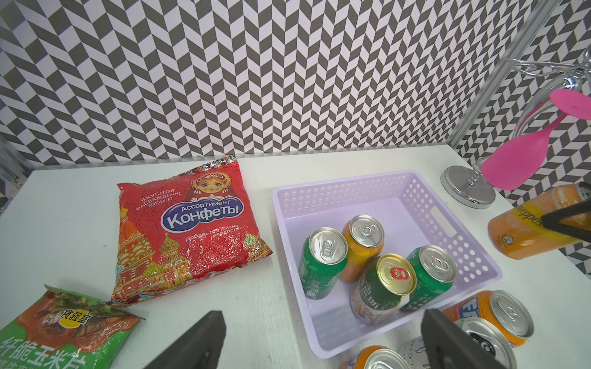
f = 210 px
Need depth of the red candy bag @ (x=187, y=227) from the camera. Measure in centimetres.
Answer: 33.2cm
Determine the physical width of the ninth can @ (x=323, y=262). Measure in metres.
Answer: 0.060m
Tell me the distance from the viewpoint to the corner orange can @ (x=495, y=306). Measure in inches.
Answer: 10.7in
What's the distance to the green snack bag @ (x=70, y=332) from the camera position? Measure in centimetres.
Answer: 24.2cm
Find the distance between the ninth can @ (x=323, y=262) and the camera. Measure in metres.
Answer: 0.275m
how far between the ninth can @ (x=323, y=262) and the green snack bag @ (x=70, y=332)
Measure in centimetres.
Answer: 30.7cm
